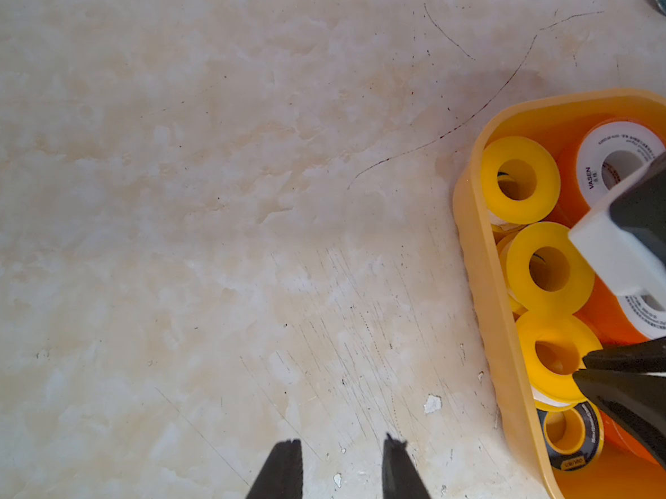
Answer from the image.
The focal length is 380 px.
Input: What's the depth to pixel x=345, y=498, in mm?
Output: 247 mm
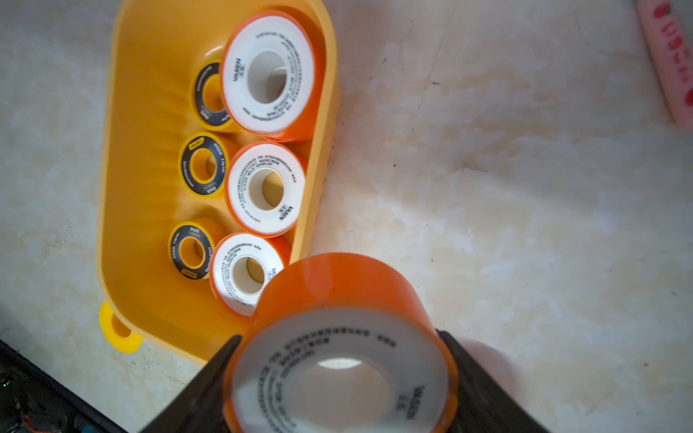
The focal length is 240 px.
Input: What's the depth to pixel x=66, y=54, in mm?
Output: 266 mm
